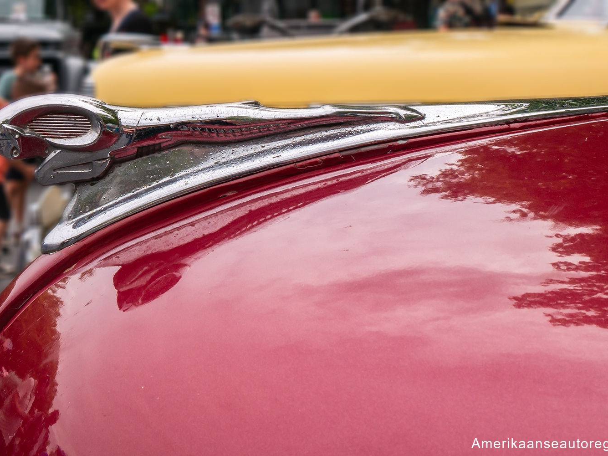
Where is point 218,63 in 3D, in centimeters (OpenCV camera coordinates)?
(-38, -73, 278)

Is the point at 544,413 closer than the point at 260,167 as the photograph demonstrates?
Yes

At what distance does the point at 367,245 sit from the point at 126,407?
353mm

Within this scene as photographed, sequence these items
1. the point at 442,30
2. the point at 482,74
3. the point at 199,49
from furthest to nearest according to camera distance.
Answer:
the point at 442,30 > the point at 199,49 > the point at 482,74

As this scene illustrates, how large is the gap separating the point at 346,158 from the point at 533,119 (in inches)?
13.6

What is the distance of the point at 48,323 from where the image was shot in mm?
846

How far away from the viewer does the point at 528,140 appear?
1.01m

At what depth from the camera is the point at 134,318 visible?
792 millimetres

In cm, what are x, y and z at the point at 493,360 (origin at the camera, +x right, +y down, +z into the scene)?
(20, 14, 65)

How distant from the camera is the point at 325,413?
0.65 m

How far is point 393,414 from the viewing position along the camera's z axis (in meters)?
0.63

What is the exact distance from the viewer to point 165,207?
944 mm

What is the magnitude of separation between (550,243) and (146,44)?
359 cm

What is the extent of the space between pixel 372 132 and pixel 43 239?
530mm

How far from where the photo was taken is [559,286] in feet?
2.33

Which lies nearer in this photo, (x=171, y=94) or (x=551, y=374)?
(x=551, y=374)

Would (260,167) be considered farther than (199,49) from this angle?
No

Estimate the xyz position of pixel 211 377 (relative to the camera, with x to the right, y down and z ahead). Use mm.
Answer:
(-105, 168, 703)

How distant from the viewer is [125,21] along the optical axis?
466cm

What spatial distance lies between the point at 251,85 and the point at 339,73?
15.3 inches

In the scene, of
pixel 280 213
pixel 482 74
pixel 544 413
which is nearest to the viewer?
pixel 544 413

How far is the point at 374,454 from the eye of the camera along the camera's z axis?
609mm

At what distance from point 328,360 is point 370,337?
0.17 feet
